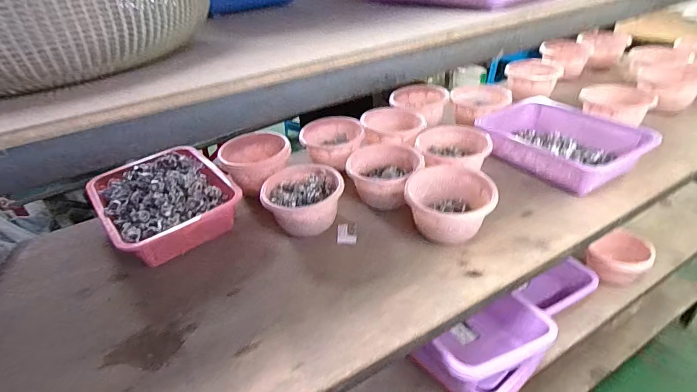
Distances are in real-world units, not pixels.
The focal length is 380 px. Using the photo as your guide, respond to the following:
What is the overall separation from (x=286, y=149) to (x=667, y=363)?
143.4cm

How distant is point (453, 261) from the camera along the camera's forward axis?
61.5 cm

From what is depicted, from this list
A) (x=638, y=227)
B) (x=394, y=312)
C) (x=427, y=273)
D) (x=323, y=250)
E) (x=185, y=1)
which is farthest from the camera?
(x=638, y=227)

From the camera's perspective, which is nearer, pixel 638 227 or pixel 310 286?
pixel 310 286

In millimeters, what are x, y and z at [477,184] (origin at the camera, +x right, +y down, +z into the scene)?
(222, -19, 662)

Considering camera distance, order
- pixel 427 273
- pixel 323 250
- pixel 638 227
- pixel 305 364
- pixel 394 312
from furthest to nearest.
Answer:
1. pixel 638 227
2. pixel 323 250
3. pixel 427 273
4. pixel 394 312
5. pixel 305 364

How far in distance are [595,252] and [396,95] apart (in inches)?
25.18

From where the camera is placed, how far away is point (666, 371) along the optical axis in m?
1.25

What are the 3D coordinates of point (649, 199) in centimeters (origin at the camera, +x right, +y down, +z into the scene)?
(53.9, 0.6, 68.8)

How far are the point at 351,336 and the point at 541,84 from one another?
84.3cm

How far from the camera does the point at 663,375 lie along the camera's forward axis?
1.24 m

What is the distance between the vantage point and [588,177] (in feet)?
2.34

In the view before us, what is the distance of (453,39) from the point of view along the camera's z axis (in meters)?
0.33

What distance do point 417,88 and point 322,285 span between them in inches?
24.25

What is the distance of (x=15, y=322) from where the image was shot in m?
0.59

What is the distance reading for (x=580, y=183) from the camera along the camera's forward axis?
28.06 inches

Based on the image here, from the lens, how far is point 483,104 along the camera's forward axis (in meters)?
0.94

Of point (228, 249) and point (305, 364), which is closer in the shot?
point (305, 364)

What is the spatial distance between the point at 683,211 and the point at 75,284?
59.32 inches

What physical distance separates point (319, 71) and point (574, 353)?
1279 mm

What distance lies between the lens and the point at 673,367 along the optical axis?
4.127 feet

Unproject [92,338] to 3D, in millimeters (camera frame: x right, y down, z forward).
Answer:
(-369, 206, 555)
